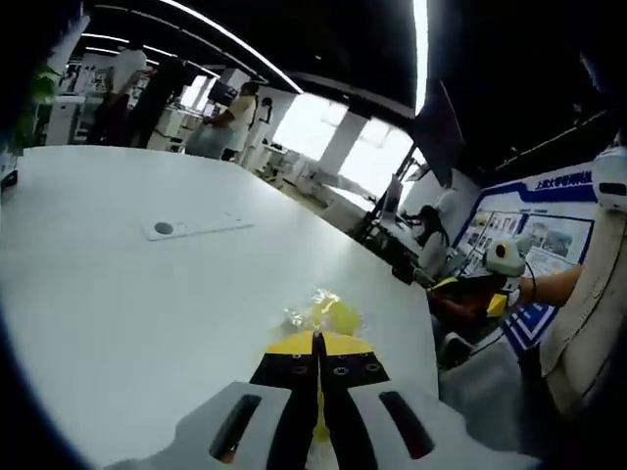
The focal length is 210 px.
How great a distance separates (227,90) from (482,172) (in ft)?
17.109

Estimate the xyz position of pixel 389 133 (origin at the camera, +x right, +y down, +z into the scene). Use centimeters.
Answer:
(174.0, -245.4, 439.9)

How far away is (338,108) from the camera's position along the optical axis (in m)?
4.715

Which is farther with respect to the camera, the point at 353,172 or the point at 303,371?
the point at 353,172

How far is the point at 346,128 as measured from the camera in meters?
4.740

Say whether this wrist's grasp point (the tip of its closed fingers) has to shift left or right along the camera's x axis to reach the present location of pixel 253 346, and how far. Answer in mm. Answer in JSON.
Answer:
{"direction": "left", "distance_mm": 80}

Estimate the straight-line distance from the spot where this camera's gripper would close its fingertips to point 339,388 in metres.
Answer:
0.069

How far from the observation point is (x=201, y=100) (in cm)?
455.3

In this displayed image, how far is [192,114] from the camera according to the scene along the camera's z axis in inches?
157.79

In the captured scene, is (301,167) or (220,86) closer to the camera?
(220,86)

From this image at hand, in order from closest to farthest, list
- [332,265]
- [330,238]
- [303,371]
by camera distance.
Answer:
[303,371] < [332,265] < [330,238]

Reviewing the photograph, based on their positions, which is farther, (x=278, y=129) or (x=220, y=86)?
(x=278, y=129)

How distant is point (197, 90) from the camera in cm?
450.2

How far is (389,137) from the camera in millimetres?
4416

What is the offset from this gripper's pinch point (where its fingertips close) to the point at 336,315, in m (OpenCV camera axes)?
(0.033, 0.079, 0.191)

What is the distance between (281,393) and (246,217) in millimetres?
549

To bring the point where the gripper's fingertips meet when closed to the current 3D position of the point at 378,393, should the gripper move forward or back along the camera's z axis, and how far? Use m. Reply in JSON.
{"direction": "back", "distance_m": 0.075}

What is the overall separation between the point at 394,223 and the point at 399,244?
0.331 metres

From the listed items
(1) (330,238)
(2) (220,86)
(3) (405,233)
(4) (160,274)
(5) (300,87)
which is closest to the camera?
(4) (160,274)

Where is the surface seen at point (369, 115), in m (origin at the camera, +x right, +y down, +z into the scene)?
(1.308, -3.004, 4.473)

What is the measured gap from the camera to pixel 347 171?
486.2 cm

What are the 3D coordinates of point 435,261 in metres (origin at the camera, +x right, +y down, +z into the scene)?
(1.094, 0.251, 1.698)

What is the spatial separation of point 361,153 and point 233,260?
4.944 meters

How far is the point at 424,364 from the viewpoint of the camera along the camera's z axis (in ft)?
1.105

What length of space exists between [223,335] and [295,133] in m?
5.726

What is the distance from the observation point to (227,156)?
2.034 m

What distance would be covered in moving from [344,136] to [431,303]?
4.663 meters
